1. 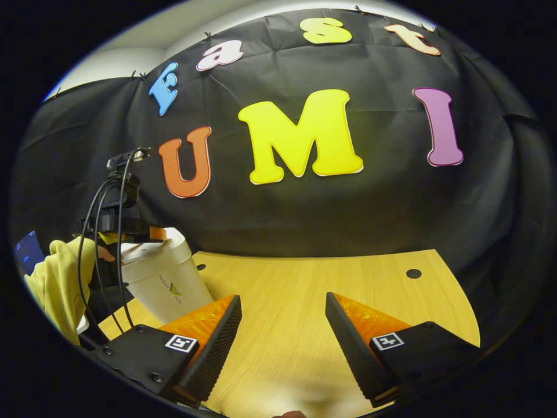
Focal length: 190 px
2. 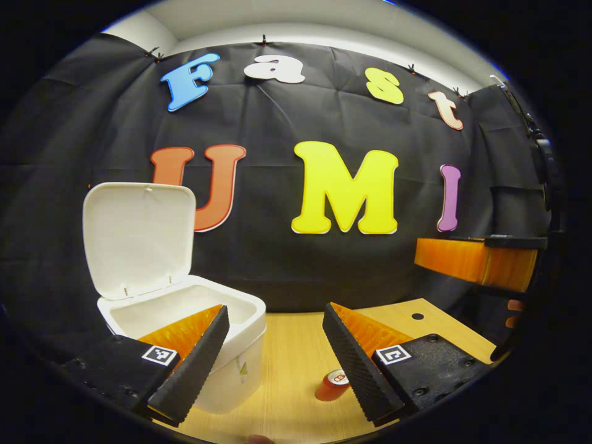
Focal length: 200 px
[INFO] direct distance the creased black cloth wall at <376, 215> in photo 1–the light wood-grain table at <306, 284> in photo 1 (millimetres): 337
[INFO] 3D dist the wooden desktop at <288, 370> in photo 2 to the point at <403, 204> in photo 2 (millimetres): 655
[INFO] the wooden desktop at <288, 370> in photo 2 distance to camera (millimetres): 347
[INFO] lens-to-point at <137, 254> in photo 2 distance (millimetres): 211
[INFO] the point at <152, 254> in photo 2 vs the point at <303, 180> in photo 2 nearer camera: point at <152, 254> in photo 2
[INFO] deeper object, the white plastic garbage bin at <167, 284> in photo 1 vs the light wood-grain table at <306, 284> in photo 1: light wood-grain table
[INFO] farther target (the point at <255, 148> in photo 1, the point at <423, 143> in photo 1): point at <255, 148> in photo 1
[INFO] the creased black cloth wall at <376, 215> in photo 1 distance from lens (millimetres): 531
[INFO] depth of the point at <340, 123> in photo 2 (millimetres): 562
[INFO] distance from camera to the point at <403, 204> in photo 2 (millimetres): 598
